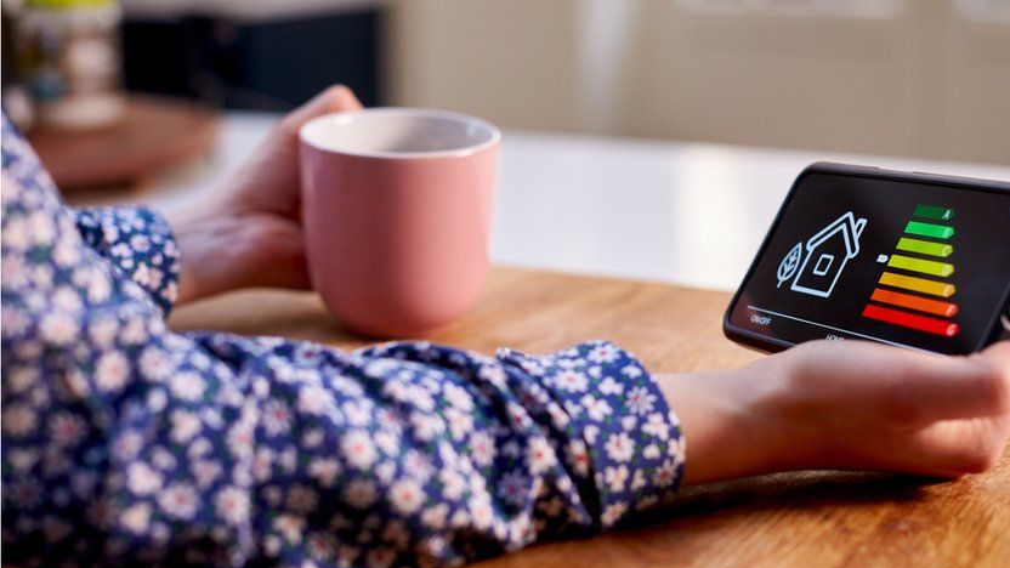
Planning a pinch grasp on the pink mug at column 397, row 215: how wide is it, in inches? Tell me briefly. About 3.5 inches.
